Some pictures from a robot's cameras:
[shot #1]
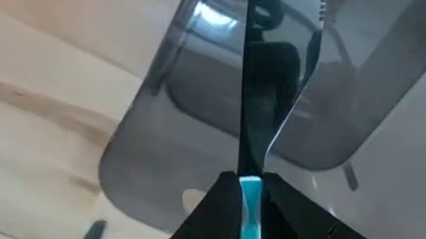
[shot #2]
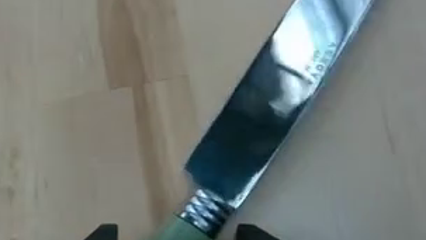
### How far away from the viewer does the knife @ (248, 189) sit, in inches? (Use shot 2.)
4.4 inches.

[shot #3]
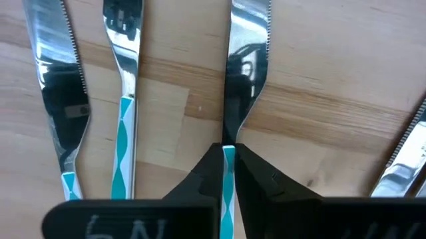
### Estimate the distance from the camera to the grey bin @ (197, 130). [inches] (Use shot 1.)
9.6 inches.

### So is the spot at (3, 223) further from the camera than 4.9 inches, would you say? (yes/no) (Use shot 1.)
Yes.

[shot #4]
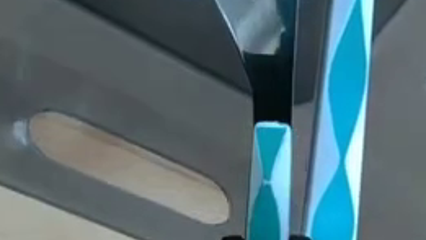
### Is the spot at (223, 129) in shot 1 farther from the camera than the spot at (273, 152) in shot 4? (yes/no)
Yes.

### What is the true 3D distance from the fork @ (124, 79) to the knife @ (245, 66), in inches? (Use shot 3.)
2.2 inches.

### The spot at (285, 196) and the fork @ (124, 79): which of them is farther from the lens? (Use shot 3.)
The fork @ (124, 79).

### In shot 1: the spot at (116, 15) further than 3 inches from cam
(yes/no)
Yes.

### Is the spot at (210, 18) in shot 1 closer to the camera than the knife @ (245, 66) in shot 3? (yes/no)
No.

